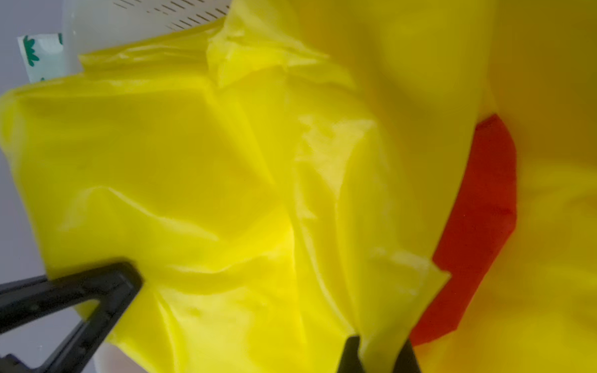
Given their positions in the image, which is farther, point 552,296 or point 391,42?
point 552,296

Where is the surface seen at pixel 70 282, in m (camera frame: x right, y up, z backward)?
(-0.094, -0.037, -0.163)

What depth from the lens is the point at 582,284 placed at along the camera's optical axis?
110 mm

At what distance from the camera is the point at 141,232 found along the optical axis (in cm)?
16.6

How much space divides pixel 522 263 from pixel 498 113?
0.06 metres

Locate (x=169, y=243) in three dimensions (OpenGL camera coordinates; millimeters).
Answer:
(-56, -23, -165)

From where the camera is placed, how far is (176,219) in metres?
0.16

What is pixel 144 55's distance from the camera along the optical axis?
166 mm

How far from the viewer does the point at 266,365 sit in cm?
15.3

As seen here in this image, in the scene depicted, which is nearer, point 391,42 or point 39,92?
point 391,42

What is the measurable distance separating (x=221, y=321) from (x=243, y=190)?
5.9 cm

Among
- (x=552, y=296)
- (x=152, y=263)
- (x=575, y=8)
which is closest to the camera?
(x=575, y=8)

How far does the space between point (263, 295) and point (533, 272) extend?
0.11 meters

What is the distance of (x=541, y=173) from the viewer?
4.43 inches

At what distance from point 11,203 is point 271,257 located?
0.61 metres

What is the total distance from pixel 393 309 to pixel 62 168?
0.15 meters

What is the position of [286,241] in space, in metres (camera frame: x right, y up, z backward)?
(-0.004, -0.022, -0.147)

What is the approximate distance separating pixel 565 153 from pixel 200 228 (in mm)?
149

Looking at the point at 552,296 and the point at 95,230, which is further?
the point at 95,230

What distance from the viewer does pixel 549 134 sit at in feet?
0.35

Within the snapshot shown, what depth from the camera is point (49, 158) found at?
165 millimetres

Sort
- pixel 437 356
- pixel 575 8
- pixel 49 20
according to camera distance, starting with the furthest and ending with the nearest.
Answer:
pixel 49 20
pixel 437 356
pixel 575 8

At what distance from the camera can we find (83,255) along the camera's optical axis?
17.0 centimetres
